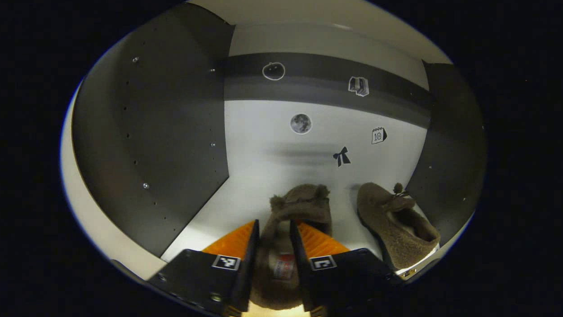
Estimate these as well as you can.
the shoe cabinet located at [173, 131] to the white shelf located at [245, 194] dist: 20.1 centimeters.
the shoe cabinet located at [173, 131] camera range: 13.7 centimeters.
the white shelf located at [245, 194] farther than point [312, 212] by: 14.4 centimeters.
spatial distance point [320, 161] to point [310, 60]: 23.5 centimeters.
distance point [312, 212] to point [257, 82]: 26.6 centimeters.
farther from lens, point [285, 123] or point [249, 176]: Point [249, 176].
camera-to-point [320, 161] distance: 29.4 centimeters.
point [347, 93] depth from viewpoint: 22.9 centimeters.
